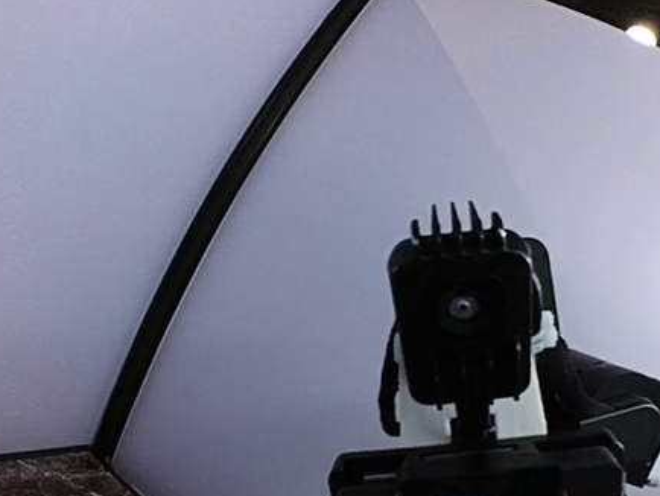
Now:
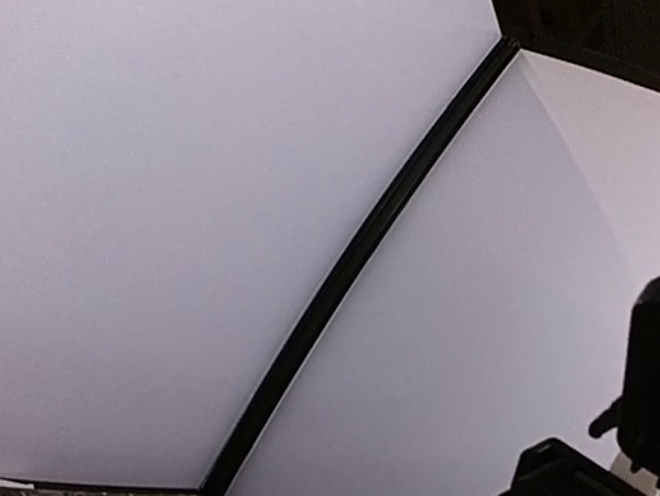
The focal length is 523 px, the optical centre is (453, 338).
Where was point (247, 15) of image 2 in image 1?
out of view
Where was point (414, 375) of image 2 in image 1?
[294, 301]
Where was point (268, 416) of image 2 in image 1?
[151, 358]
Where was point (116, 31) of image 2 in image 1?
out of view
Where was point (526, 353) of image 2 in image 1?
hidden
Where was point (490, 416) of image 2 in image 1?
[375, 339]
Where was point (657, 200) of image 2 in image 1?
[547, 108]
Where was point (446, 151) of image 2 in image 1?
[323, 65]
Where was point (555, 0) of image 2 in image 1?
out of view
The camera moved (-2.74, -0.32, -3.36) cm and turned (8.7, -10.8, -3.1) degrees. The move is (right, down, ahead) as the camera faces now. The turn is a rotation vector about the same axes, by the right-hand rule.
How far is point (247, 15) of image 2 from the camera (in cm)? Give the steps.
In image 1: out of view, so can't triangulate
Depth by eye ≈ 45.9 cm
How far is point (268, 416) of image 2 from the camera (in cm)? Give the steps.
In image 1: (151, 358)
Lens distortion: too large to triangulate
Depth by eye ≈ 81.5 cm
